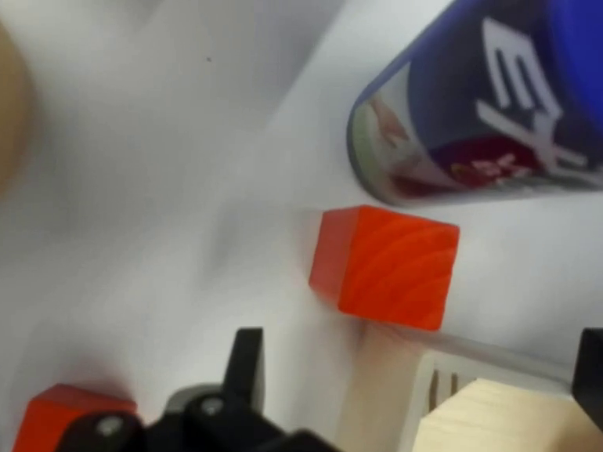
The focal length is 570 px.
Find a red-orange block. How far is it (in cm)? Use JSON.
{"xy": [385, 253], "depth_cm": 15.4}
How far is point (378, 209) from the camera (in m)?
0.154
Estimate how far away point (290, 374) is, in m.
0.214
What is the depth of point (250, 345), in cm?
14.4
